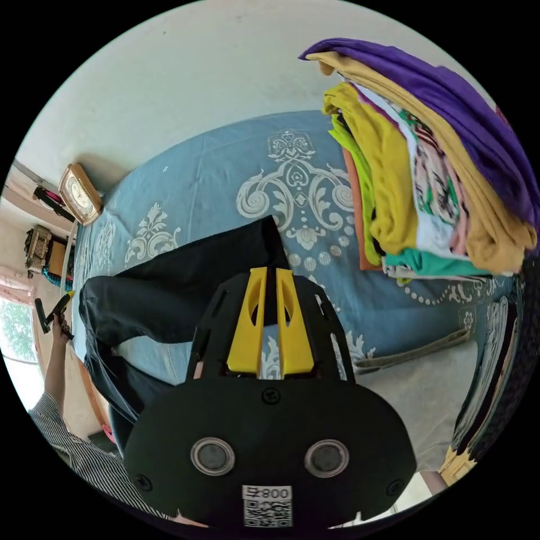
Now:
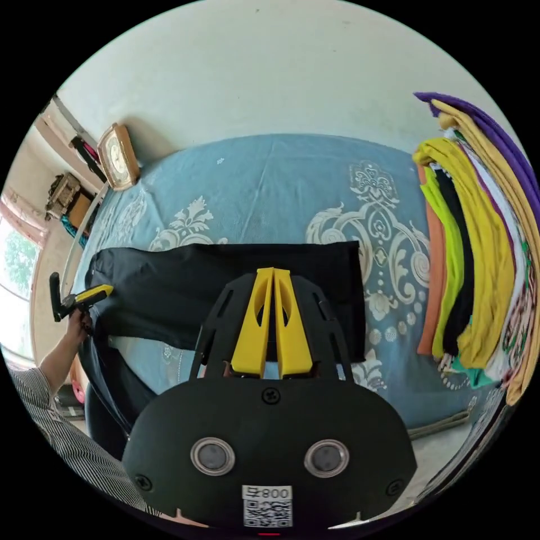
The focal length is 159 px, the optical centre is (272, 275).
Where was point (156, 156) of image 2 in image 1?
[112, 182]
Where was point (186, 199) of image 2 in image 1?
[145, 210]
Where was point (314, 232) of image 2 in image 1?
[241, 199]
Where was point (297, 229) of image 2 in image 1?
[229, 201]
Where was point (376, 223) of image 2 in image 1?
[293, 175]
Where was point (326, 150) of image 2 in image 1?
[247, 132]
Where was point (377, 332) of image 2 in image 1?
[310, 260]
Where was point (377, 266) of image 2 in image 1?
[298, 207]
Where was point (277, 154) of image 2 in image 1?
[207, 149]
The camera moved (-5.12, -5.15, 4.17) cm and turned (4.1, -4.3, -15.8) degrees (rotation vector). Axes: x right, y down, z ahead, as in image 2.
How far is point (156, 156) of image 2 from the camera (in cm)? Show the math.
Same point in image 1: (112, 182)
Lens distortion: too large to triangulate
Depth by eye ≈ 40.7 cm
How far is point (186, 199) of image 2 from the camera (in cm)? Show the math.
Same point in image 1: (145, 210)
Lens distortion: too large to triangulate
Depth by eye ≈ 27.1 cm
